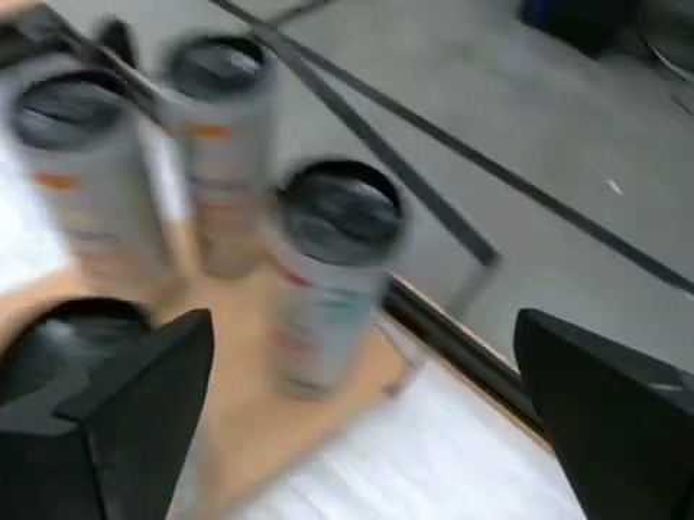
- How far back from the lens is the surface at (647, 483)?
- 0.07 m
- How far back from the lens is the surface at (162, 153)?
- 0.45 m
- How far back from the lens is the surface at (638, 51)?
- 2.22 m
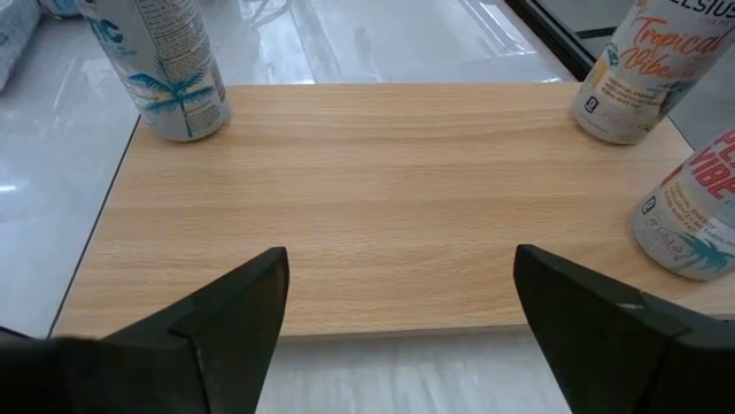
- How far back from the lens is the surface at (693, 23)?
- 0.19 m
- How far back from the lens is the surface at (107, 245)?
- 0.21 m
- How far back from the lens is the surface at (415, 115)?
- 0.28 m
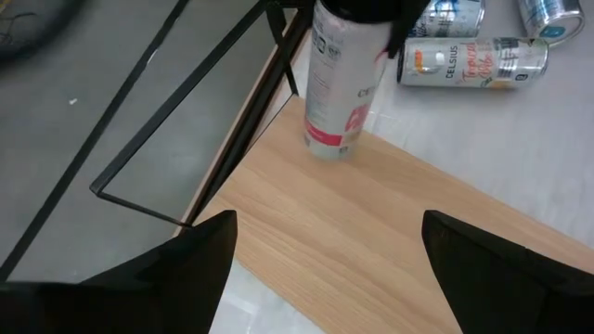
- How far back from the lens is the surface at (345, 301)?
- 0.27 m
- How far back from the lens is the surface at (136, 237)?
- 1.26 m
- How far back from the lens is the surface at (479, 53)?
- 0.34 m
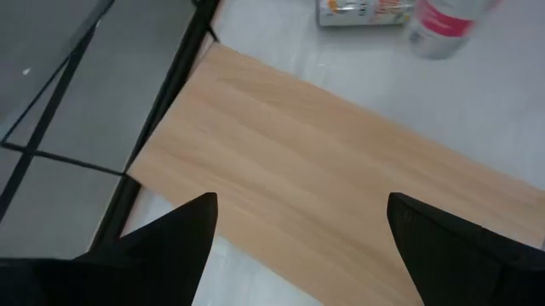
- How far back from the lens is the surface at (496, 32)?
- 0.35 m
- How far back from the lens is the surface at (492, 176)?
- 0.27 m
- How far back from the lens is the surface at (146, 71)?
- 0.40 m
